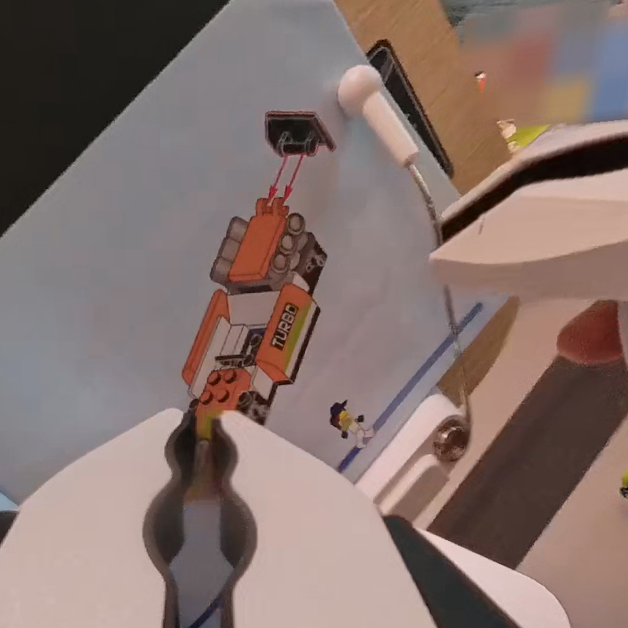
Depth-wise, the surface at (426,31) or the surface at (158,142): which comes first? surface at (158,142)
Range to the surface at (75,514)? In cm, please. 8.3
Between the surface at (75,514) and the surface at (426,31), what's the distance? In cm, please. 15.1
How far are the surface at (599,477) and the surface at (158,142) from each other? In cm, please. 28.1
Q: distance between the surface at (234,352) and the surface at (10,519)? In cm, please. 7.2
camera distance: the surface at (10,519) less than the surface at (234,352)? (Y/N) Y
